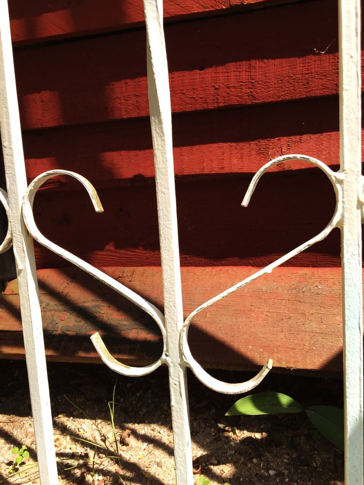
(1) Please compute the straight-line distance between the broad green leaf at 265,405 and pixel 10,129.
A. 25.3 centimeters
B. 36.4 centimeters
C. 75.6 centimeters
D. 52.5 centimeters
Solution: B
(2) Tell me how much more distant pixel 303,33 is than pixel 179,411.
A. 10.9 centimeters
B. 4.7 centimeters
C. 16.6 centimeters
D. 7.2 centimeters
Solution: A
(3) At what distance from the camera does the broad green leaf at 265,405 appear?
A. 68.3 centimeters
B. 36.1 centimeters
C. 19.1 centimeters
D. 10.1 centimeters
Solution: A
